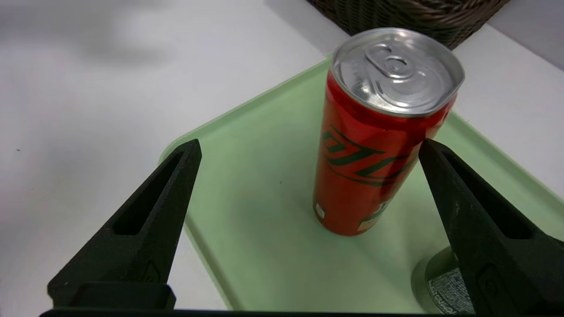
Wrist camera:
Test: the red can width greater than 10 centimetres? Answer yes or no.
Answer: No
